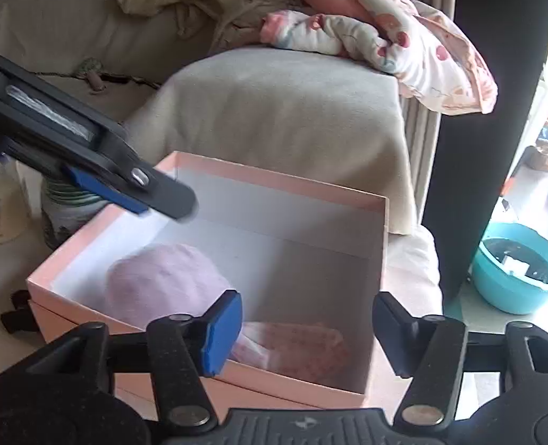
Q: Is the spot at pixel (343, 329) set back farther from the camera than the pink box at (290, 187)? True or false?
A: False
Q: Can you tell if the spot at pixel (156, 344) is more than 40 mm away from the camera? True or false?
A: True
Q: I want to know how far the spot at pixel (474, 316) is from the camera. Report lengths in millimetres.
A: ~1071 mm
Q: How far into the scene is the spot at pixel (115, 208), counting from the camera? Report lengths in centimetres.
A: ~27.3 cm
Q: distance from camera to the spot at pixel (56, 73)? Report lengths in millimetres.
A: ~1051 mm
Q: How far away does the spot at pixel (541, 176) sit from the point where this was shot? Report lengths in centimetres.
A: ~218.5 cm
